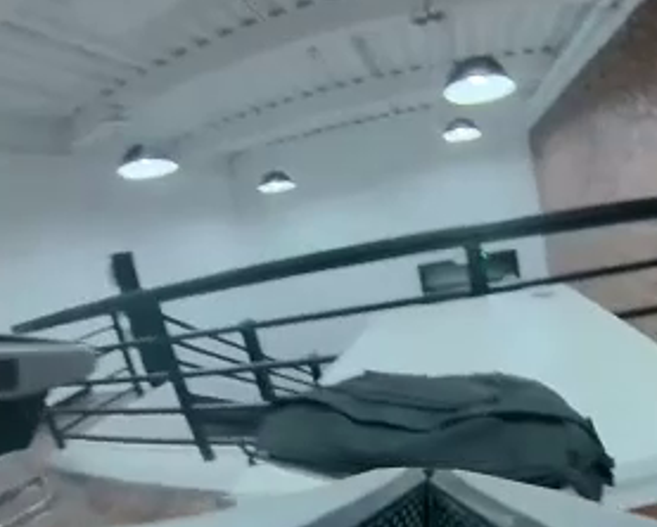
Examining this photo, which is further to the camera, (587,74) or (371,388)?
(587,74)

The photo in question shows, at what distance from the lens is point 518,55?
3910 mm

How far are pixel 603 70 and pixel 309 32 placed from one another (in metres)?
2.658

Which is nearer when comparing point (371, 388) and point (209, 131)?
point (371, 388)

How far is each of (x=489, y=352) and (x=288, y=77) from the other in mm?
4397

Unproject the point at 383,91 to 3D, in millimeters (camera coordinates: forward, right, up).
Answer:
(4499, 631, 2275)

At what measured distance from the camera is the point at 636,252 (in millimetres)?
2458

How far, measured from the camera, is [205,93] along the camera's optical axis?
4210 mm

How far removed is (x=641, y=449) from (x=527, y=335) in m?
0.406

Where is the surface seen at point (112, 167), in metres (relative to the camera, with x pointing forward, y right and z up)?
(4.588, -2.853, 1.244)

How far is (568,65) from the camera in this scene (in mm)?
3097

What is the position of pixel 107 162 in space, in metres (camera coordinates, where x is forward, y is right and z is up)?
(4.518, -2.886, 1.291)

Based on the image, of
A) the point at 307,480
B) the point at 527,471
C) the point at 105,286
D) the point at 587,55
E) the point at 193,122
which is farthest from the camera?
the point at 193,122

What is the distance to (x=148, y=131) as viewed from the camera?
4.928 meters

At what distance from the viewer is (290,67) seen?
394.1cm

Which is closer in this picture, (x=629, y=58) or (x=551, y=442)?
(x=551, y=442)

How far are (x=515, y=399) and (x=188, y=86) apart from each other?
3756 mm

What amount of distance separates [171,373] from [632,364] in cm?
174.2

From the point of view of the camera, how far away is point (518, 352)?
55.9 centimetres

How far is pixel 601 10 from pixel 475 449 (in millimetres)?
3454

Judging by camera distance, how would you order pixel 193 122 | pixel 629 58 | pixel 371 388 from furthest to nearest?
pixel 193 122 > pixel 629 58 > pixel 371 388

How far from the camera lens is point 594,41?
2.458m

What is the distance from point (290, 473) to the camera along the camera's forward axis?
386mm
